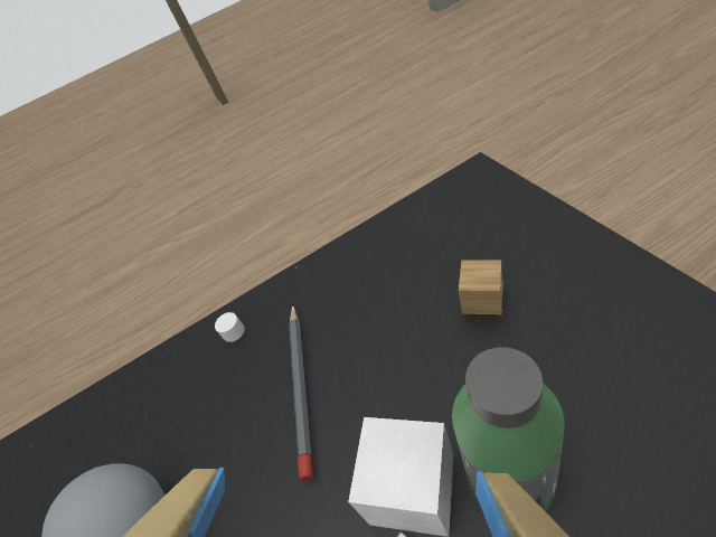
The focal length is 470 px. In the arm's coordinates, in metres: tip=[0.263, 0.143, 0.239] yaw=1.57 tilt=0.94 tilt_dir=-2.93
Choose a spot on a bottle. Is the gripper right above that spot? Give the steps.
Bottle: pixel (509, 423)
Where the gripper would land if lowered straight down: below the image
Error right in the image: about 0.049 m
Error up in the image: about 0.036 m
Image right, in the arm's axes = (cos(yaw), sin(yaw)) = (cos(1.57), sin(1.57)) = (0.001, 1.000)
Image up, in the arm's axes = (-sin(yaw), cos(yaw)) = (-1.000, 0.001)
Move = error right * image right + error up * image up = 0.049 * (0.001, 1.000) + 0.036 * (-1.000, 0.001) = (-0.036, 0.049) m
Goal = tip + move = (0.263, 0.143) + (-0.036, 0.049) = (0.227, 0.192) m
Length of the move = sqrt((-0.036)^2 + 0.049^2) = 0.061 m
Lined up (within 0.02 m)? 0.061 >= 0.02, so no
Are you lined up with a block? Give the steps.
Block: pixel (404, 476)
Where the gripper would land if lowered straight down: below the image
Error right in the image: about -0.006 m
Error up in the image: about 0.040 m
Image right, in the arm's axes = (cos(yaw), sin(yaw)) = (cos(1.57), sin(1.57)) = (0.001, 1.000)
Image up, in the arm's axes = (-sin(yaw), cos(yaw)) = (-1.000, 0.001)
Move = error right * image right + error up * image up = -0.006 * (0.001, 1.000) + 0.040 * (-1.000, 0.001) = (-0.040, -0.006) m
Goal = tip + move = (0.263, 0.143) + (-0.040, -0.006) = (0.223, 0.137) m
Length of the move = sqrt((-0.040)^2 + (-0.006)^2) = 0.040 m
Lined up (within 0.02 m)? 0.040 >= 0.02, so no
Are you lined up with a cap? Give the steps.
Cap: pixel (229, 327)
Where the gripper would land if lowered straight down: below the image
Error right in the image: about -0.150 m
Error up in the image: about 0.180 m
Image right, in the arm's axes = (cos(yaw), sin(yaw)) = (cos(1.57), sin(1.57)) = (0.001, 1.000)
Image up, in the arm's axes = (-sin(yaw), cos(yaw)) = (-1.000, 0.001)
Move = error right * image right + error up * image up = -0.150 * (0.001, 1.000) + 0.180 * (-1.000, 0.001) = (-0.180, -0.150) m
Goal = tip + move = (0.263, 0.143) + (-0.180, -0.150) = (0.083, -0.007) m
Length of the move = sqrt((-0.180)^2 + (-0.150)^2) = 0.234 m
Lined up (within 0.02 m)? 0.234 >= 0.02, so no
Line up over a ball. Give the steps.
Ball: pixel (102, 502)
Where the gripper would land if lowered straight down: below the image
Error right in the image: about -0.174 m
Error up in the image: about 0.034 m
Image right, in the arm's axes = (cos(yaw), sin(yaw)) = (cos(1.57), sin(1.57)) = (0.001, 1.000)
Image up, in the arm's axes = (-sin(yaw), cos(yaw)) = (-1.000, 0.001)
Move = error right * image right + error up * image up = -0.174 * (0.001, 1.000) + 0.034 * (-1.000, 0.001) = (-0.034, -0.174) m
Goal = tip + move = (0.263, 0.143) + (-0.034, -0.174) = (0.229, -0.031) m
Length of the move = sqrt((-0.034)^2 + (-0.174)^2) = 0.177 m
Lined up before the move (within 0.02 m)? 0.177 >= 0.02, so no
